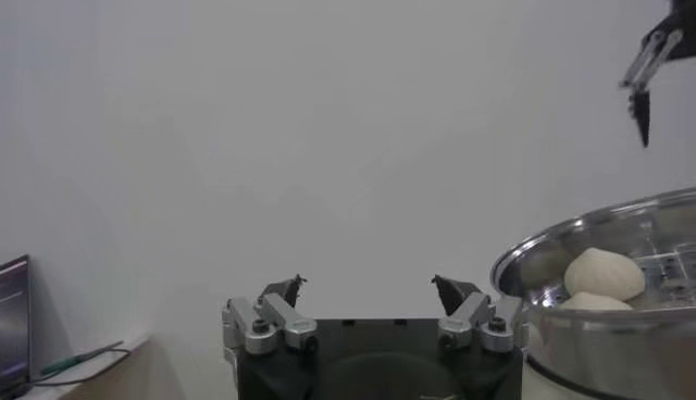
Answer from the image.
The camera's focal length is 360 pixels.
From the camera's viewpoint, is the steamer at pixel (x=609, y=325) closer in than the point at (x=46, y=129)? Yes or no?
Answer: yes
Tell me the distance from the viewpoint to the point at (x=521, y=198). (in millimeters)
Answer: 647
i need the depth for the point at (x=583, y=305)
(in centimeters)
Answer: 31.3
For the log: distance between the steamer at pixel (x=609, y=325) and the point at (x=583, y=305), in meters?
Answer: 0.074
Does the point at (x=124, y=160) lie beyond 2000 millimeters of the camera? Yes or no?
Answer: no
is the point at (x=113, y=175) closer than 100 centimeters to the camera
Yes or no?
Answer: yes
